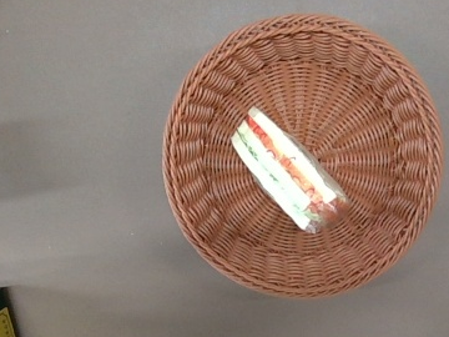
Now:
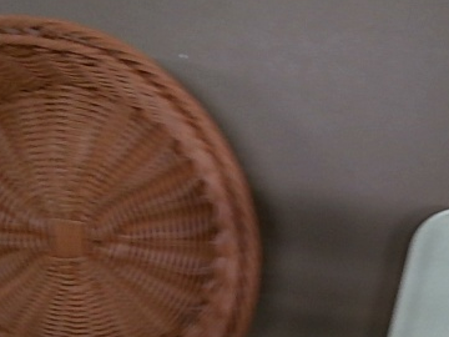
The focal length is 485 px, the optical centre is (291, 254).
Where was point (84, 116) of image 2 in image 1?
[294, 78]
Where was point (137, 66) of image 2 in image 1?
[345, 28]
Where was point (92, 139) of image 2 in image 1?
[302, 91]
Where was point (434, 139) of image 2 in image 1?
out of view
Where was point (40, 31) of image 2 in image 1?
[281, 24]
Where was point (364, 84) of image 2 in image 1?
out of view
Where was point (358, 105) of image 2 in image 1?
out of view
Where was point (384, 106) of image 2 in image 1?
out of view
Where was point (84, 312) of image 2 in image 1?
hidden
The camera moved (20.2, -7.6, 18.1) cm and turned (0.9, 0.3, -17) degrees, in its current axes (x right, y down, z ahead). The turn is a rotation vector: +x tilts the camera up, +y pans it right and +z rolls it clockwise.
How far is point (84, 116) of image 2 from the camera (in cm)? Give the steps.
Same point in image 1: (294, 78)
Lens distortion: small
With the camera's turn undone = (294, 78) rotated by (-0.9, -0.3, 17) degrees = (341, 95)
Parallax in x = 341 - 84 = 257 px
Pixels from centre = 341 - 291 = 50 px
Depth = (focal length * move right - pixels from centre * move ahead) / parallax = (485 * 20.2 - 50 * 18.1) / 257 = (9797 - 905) / 257 = 8892 / 257 = 34.6 cm
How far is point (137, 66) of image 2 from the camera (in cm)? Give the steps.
Same point in image 1: (345, 28)
Lens distortion: small
With the camera's turn undone = (345, 28) rotated by (-0.9, -0.3, 17) degrees = (404, 62)
Parallax in x = 404 - 137 = 267 px
Pixels from centre = 404 - 291 = 113 px
Depth = (focal length * move right - pixels from centre * move ahead) / parallax = (485 * 20.2 - 113 * 18.1) / 267 = (9797 - 2045.3) / 267 = 7751.7 / 267 = 29.0 cm
